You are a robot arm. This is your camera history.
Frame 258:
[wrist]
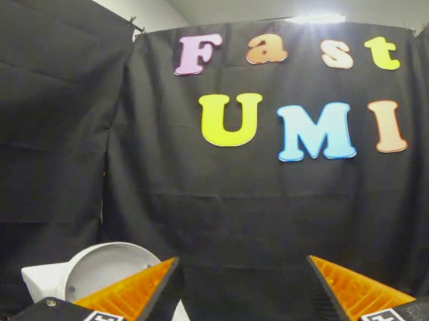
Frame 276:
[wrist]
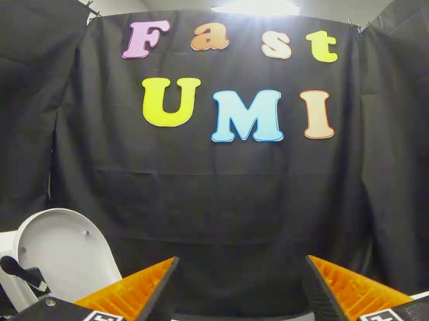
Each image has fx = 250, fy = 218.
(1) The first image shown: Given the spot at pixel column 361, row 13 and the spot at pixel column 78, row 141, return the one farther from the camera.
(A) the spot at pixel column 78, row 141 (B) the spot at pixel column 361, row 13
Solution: (B)
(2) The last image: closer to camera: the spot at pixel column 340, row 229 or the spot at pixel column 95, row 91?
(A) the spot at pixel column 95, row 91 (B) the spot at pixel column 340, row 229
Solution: (B)
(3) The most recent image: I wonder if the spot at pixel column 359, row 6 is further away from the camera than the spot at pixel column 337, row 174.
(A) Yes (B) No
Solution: (A)
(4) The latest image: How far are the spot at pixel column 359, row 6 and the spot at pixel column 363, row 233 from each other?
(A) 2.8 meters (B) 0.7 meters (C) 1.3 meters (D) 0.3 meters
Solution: (A)
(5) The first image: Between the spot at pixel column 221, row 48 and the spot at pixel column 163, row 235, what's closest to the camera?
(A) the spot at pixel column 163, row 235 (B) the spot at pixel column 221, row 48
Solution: (A)
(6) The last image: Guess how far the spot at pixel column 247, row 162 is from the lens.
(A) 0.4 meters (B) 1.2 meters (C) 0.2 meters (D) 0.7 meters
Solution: (B)
